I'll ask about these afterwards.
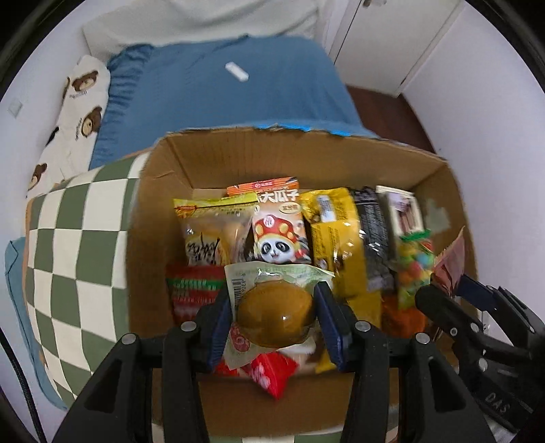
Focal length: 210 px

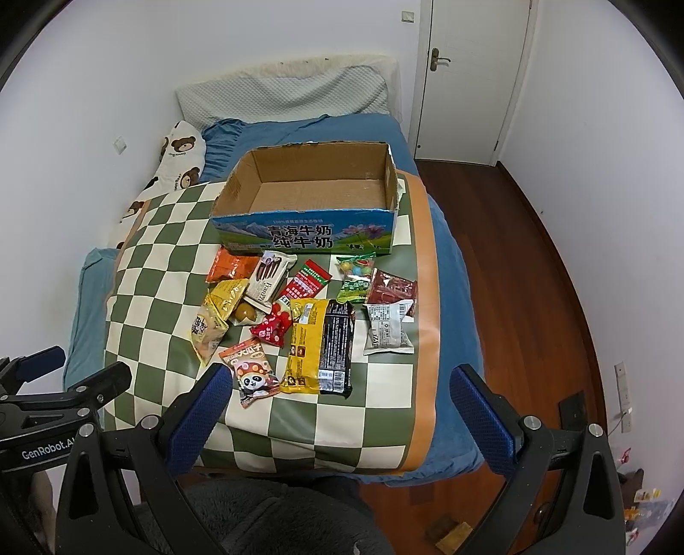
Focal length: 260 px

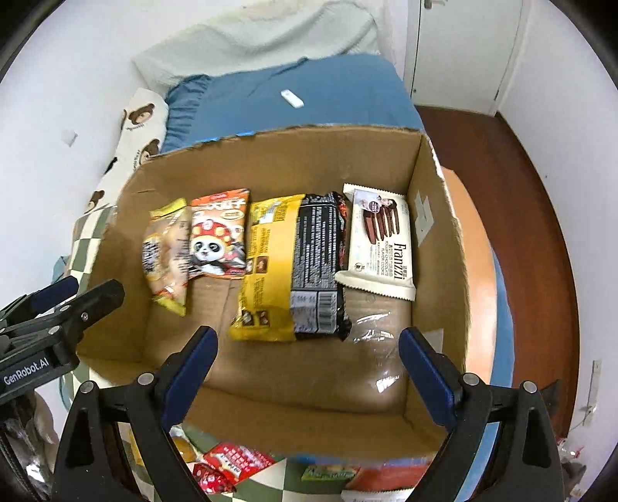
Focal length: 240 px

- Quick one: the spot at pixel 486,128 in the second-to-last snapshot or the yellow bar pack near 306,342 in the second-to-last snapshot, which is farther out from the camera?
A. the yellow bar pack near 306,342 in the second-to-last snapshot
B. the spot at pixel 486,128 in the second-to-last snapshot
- B
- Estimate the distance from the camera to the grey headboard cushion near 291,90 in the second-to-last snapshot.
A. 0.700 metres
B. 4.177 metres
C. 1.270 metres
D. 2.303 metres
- C
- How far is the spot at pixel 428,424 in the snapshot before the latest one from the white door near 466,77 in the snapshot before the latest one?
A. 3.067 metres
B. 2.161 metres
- B
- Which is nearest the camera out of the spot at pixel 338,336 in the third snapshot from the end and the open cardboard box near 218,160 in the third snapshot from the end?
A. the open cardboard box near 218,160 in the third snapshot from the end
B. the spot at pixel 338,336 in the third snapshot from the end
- B
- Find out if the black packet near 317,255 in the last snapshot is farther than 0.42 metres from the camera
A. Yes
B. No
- B
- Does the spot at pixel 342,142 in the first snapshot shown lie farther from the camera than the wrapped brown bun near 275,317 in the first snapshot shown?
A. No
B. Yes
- B
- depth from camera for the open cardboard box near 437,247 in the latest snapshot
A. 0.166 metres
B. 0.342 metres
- A
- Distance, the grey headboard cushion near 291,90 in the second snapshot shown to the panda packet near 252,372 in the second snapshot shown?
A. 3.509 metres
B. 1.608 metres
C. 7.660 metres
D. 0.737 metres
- B
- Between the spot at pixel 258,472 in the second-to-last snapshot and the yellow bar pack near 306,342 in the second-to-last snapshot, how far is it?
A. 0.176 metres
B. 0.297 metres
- B
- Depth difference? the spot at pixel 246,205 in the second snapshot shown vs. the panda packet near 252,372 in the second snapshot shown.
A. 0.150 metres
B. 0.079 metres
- A
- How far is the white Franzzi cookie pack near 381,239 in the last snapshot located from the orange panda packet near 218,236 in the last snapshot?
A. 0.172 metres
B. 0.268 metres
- A
